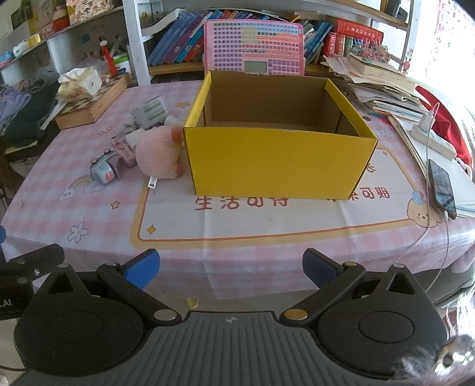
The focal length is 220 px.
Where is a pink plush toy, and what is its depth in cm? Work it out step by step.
Pixel: (157, 150)
Opposite edges: (158, 126), (160, 179)
Size in pixels = sqrt((160 - 158)^2 + (179 - 126)^2) = 53 px
True size: about 8.1 cm
Distance = focal length * true size / size in pixels = 220 * 8.1 / 53 = 33.6 cm
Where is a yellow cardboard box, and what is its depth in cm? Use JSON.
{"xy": [261, 136], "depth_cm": 24.0}
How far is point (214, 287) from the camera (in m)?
0.297
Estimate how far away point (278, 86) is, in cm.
38.8
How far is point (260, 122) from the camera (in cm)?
45.6
